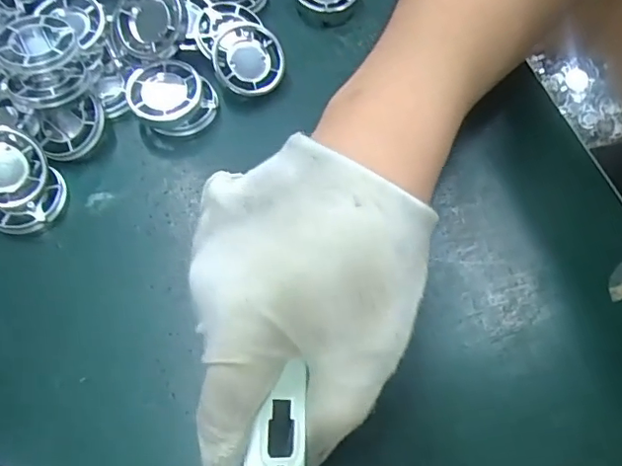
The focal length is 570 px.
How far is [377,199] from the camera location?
19.8 centimetres

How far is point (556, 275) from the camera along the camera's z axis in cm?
27.0

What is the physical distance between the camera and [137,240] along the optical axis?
27.8cm

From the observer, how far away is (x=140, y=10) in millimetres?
296

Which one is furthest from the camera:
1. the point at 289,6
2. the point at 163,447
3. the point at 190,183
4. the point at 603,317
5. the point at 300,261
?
the point at 289,6

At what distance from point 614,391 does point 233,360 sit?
0.170 meters

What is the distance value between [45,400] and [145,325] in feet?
0.165

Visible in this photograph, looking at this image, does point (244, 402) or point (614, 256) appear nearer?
point (244, 402)

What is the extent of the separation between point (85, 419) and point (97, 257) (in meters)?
0.076

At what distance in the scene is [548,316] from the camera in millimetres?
262

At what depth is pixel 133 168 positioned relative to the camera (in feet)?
0.973

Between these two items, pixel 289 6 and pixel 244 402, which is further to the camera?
pixel 289 6

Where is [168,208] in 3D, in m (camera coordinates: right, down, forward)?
(-0.071, -0.012, 0.285)

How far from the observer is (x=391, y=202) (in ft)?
0.652

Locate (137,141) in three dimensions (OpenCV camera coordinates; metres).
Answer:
(-0.092, -0.049, 0.305)

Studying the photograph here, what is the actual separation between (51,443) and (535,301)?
218mm

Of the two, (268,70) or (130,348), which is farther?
(268,70)

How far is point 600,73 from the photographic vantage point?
1.202m

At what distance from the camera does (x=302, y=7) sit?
0.341 m

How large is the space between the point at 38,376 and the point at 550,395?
8.72 inches

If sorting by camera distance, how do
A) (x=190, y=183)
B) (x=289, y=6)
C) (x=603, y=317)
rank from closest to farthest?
(x=603, y=317), (x=190, y=183), (x=289, y=6)

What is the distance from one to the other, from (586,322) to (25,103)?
28.2 centimetres

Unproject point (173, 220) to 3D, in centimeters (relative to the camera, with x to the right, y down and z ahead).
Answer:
(-6.8, -0.6, 28.3)
